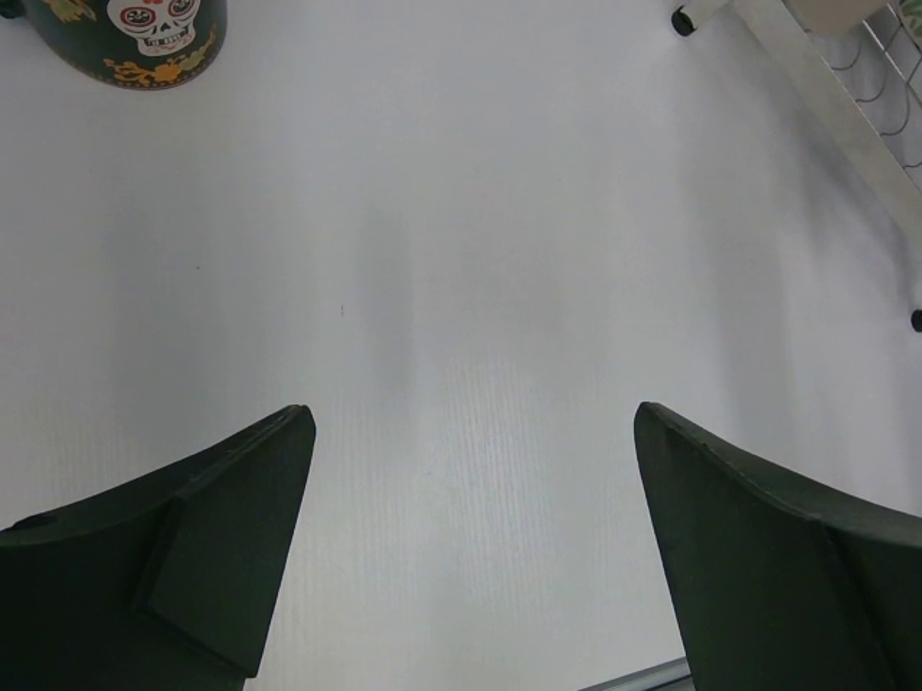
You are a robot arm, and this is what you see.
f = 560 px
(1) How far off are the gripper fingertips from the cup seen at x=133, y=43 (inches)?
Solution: The fingertips are 10.6 inches from the cup seen at x=133, y=43.
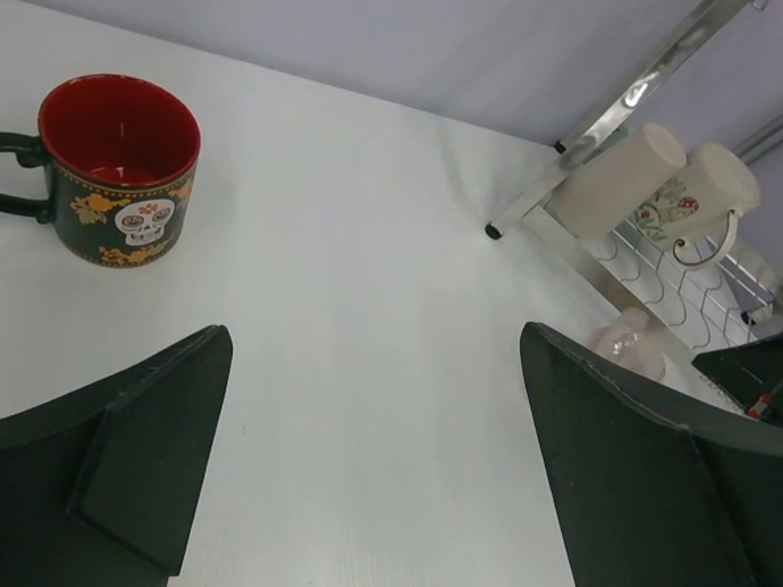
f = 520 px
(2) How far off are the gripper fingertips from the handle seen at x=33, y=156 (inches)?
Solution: The fingertips are 12.0 inches from the handle seen at x=33, y=156.
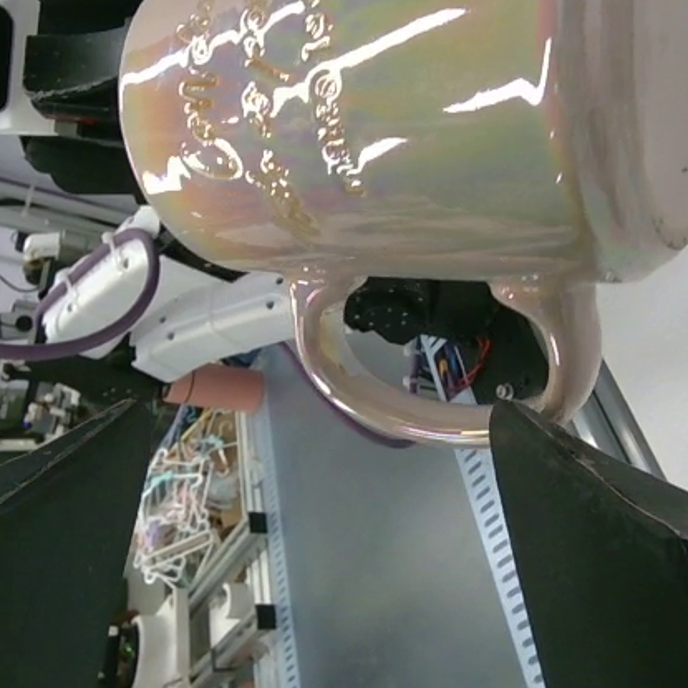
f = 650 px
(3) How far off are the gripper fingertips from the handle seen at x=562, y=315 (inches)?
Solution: The fingertips are 2.3 inches from the handle seen at x=562, y=315.
